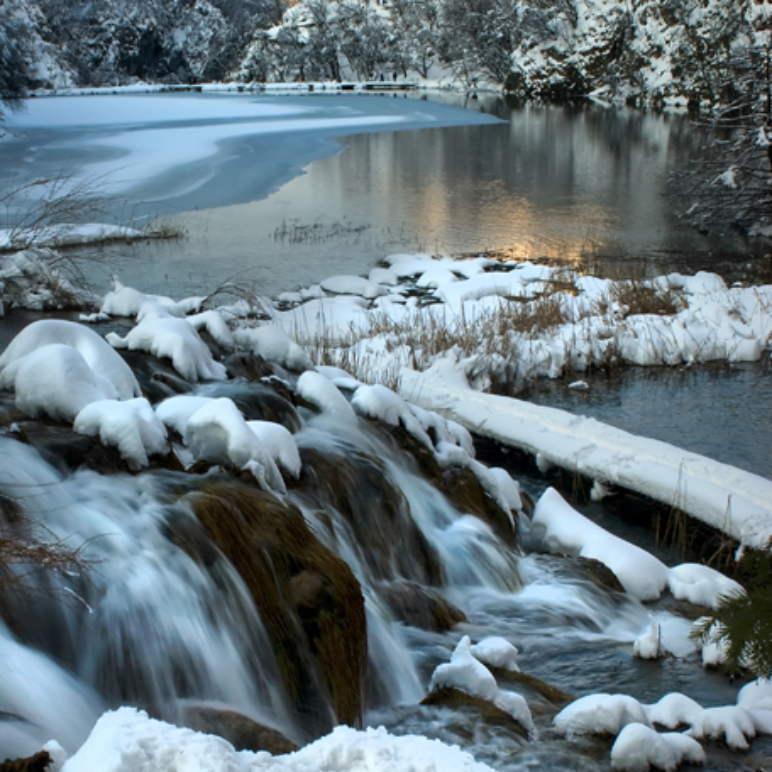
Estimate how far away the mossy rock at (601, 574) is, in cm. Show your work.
Edge pixels: (581, 556), (625, 593)
Actual span ≈ 45.1 cm
Apparent span = √((625 - 581)² + (593 - 556)²) = 57 px
Focal length ≈ 990 px
Distance = focal length × actual span / apparent span = 990 × 45.1 / 57 = 783.3 cm
